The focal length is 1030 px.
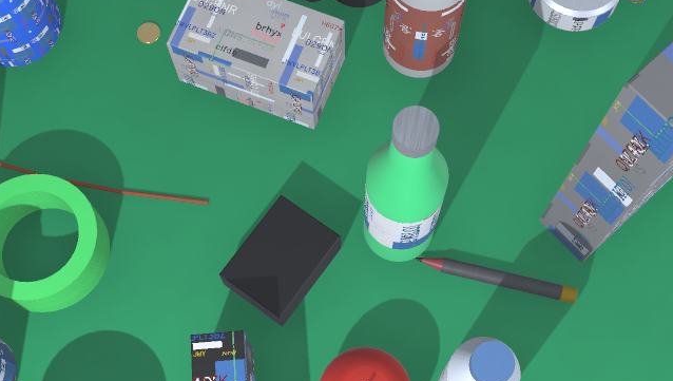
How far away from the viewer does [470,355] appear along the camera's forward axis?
720mm

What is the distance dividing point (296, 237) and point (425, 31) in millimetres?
198

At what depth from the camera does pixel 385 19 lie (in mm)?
876

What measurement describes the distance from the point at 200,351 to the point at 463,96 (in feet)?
1.098

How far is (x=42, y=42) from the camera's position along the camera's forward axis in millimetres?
910

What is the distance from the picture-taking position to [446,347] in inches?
33.31

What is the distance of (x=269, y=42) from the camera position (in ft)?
2.794

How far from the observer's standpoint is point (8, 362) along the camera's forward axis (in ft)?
2.688

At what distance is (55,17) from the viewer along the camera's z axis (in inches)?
36.07

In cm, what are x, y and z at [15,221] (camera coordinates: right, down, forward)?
(-27.2, 2.6, 87.9)

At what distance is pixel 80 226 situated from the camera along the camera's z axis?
831 millimetres

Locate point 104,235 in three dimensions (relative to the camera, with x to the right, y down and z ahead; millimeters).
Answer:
(-192, 38, 860)
